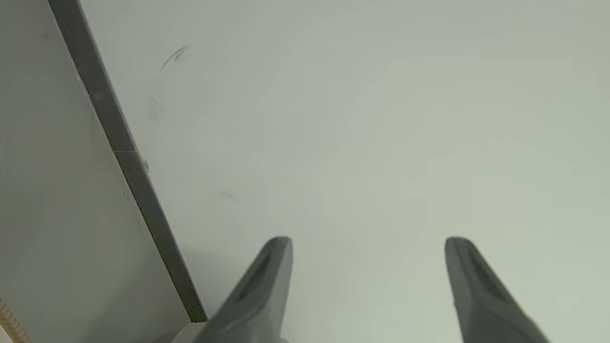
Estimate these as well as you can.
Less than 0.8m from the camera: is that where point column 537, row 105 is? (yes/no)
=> yes
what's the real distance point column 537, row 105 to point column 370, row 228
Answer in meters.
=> Looks like 0.385m.
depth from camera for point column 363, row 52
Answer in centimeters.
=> It's 63.4cm away.
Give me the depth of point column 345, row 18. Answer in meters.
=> Estimated at 0.618m.
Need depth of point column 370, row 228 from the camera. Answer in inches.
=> 30.7in, roughly.
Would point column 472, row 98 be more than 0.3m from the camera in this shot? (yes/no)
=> yes
